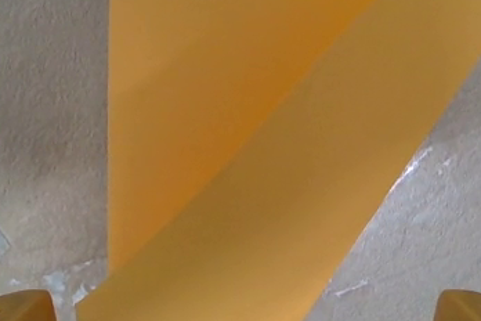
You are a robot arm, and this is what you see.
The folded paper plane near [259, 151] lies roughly 29 millimeters from the fingertips.
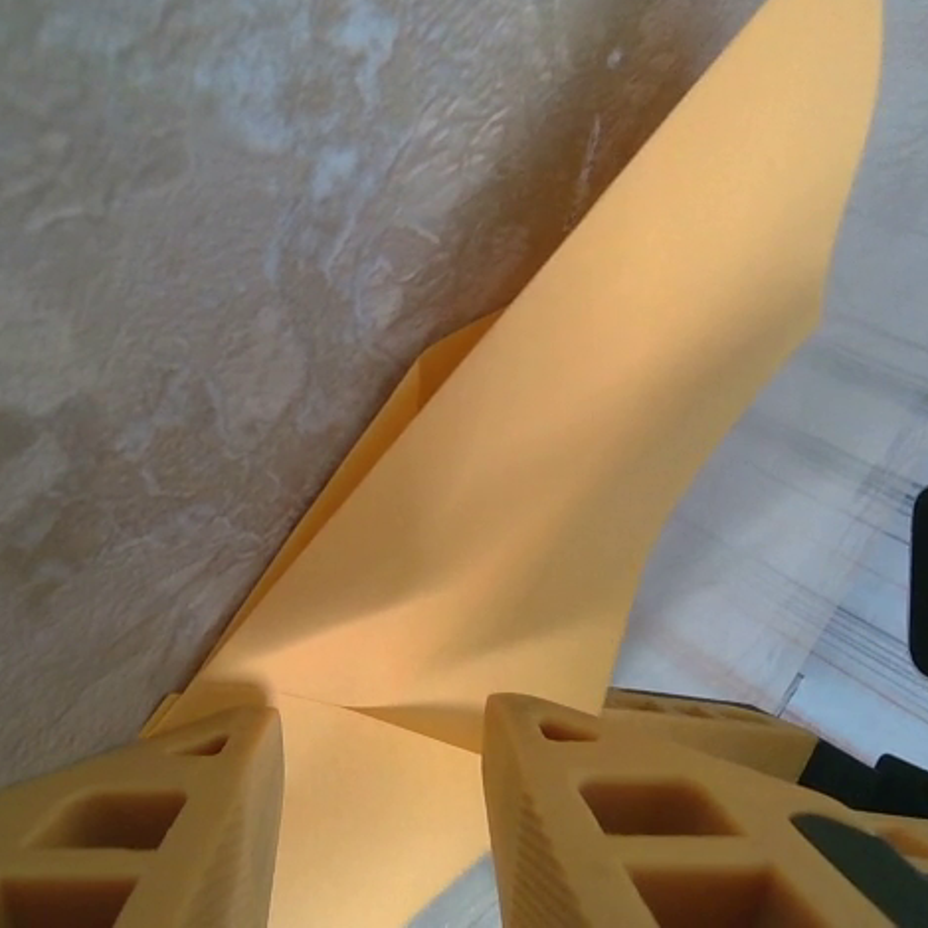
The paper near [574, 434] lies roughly 50 millimeters from the fingertips.
